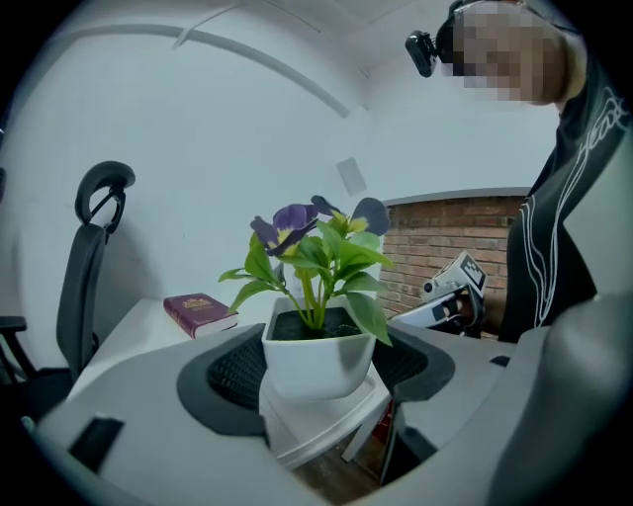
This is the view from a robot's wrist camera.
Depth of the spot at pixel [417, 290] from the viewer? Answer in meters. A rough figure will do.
About 0.71 meters
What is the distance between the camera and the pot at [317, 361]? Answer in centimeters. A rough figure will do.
About 7 centimeters
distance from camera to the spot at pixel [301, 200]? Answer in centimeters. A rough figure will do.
About 74 centimeters
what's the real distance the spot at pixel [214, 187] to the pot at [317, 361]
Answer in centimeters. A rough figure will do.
About 66 centimeters
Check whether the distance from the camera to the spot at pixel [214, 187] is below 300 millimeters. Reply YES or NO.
NO
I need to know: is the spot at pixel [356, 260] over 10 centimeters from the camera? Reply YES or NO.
NO
